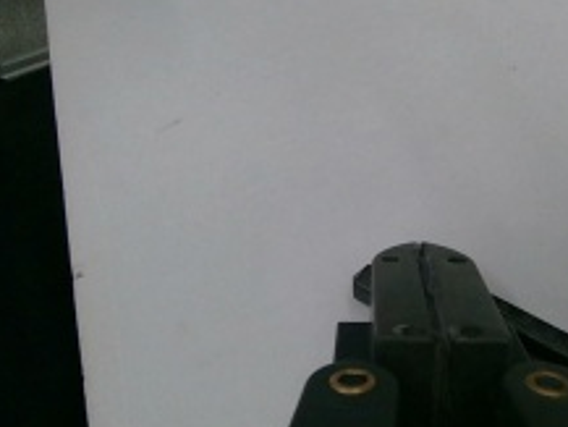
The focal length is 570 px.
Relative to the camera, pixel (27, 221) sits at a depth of 24 cm.
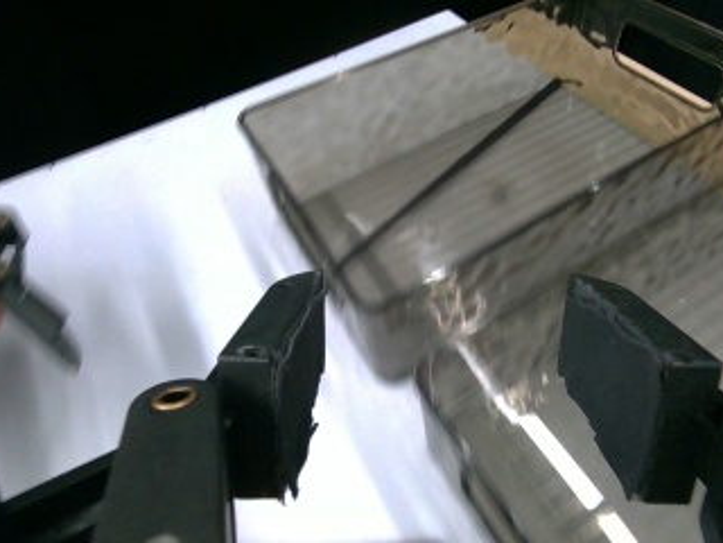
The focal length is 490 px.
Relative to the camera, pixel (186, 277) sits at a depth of 32 cm.
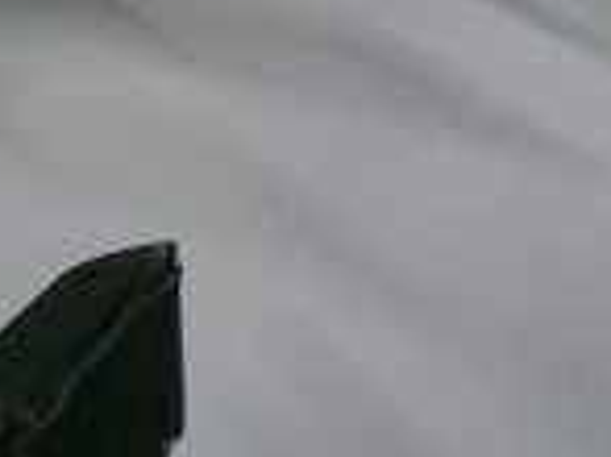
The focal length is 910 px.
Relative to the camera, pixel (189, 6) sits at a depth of 27 cm.
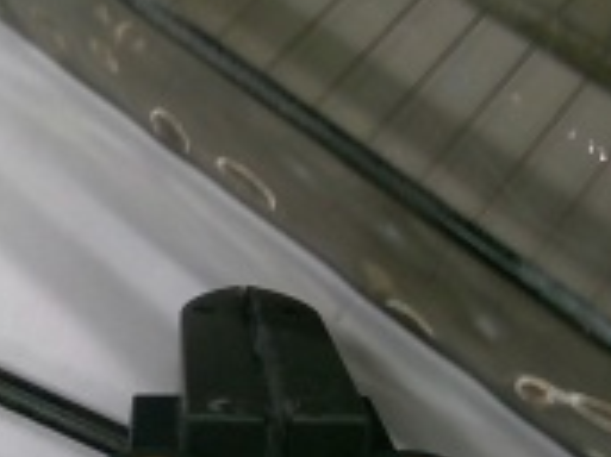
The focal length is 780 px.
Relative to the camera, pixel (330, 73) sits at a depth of 14 cm.
